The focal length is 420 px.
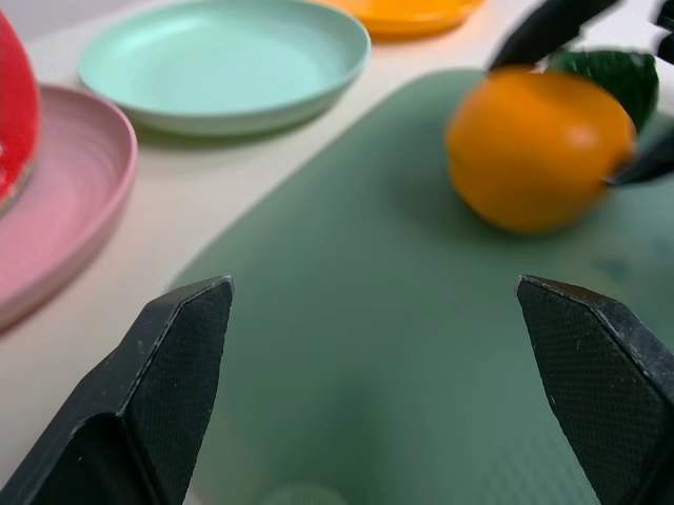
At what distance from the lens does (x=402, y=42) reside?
13.65 inches

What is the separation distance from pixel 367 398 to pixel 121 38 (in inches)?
12.47

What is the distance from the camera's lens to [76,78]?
0.302 meters

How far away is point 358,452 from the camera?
131 millimetres

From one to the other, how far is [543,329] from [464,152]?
4.10 inches

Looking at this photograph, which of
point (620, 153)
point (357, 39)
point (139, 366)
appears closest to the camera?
point (139, 366)

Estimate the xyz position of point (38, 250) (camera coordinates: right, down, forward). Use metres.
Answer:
(-0.138, -0.002, 0.189)

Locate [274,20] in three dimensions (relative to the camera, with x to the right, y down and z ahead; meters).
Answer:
(-0.053, -0.197, 0.346)

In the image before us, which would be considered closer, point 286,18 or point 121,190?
point 121,190

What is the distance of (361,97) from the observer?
0.285 metres

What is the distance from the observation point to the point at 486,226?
0.198 meters

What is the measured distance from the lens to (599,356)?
0.071 m

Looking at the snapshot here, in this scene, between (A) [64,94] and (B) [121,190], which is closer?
(B) [121,190]

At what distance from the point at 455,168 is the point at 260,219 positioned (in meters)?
0.095

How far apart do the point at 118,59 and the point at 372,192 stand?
0.222 metres

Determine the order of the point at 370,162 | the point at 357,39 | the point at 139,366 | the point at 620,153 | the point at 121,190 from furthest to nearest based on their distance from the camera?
the point at 357,39
the point at 370,162
the point at 121,190
the point at 620,153
the point at 139,366

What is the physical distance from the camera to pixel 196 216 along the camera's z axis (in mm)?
209

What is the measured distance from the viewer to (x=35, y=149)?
0.207 meters

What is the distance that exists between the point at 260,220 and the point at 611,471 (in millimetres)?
169

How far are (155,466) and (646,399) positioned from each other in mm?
74

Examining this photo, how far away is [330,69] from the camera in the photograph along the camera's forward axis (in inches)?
11.94

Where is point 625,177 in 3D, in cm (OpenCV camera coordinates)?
(10.8, -2.9, 15.4)

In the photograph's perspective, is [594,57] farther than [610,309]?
Yes
